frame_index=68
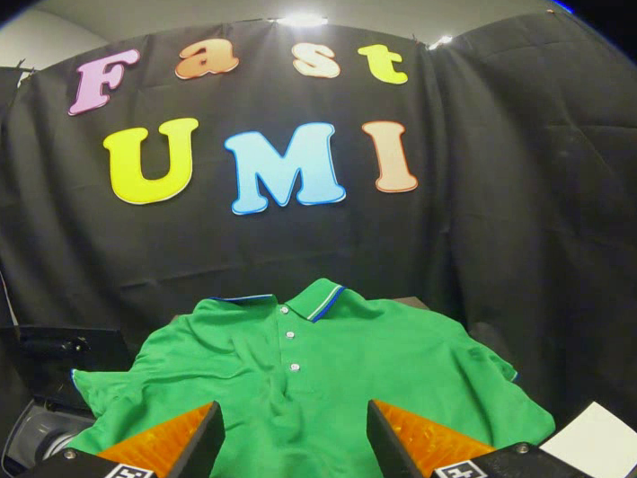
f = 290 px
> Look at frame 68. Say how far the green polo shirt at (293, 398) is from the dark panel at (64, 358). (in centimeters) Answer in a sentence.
The distance separating the green polo shirt at (293, 398) and the dark panel at (64, 358) is roughly 46.1 cm.
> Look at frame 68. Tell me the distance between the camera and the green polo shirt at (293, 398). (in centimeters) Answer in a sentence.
The estimated depth of the green polo shirt at (293, 398) from the camera is 19.8 cm.
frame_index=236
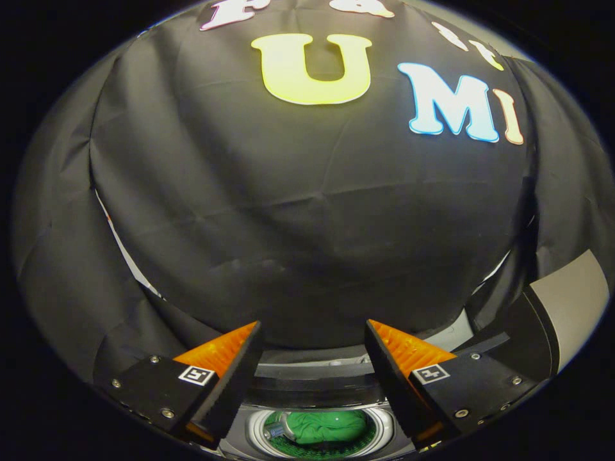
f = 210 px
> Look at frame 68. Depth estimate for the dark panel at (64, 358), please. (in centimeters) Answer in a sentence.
In camera coordinates, the dark panel at (64, 358) has a depth of 33.1 cm.
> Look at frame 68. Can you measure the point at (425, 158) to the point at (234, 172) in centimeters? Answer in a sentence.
A string stretched from the point at (425, 158) to the point at (234, 172) would measure 66.8 cm.
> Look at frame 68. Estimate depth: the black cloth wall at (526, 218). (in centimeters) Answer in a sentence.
The camera sees the black cloth wall at (526, 218) at a depth of 76.4 cm.
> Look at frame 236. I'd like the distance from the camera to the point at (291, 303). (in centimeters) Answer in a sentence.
The estimated depth of the point at (291, 303) from the camera is 67.0 cm.
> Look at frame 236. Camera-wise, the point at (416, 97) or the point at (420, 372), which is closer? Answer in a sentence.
The point at (416, 97) and the point at (420, 372) differ in depth, and the closer of them is the point at (420, 372).
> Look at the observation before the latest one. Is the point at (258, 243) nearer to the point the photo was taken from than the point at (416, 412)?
No
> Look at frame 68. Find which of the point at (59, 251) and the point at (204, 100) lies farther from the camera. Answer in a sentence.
Between the point at (204, 100) and the point at (59, 251), the one that lies farther from the camera is the point at (204, 100).
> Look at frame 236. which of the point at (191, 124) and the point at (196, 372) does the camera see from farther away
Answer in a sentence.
For the point at (191, 124) versus the point at (196, 372), the deeper object is the point at (191, 124).
